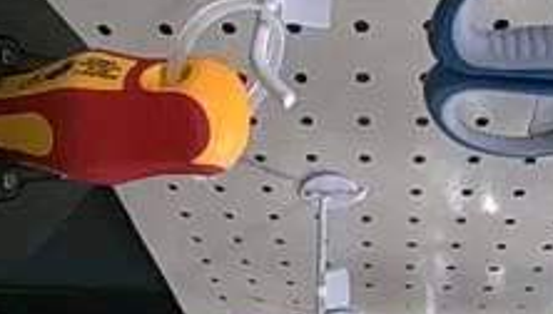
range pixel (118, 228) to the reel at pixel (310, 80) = No reel in this image.
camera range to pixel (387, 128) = 27.0 cm.
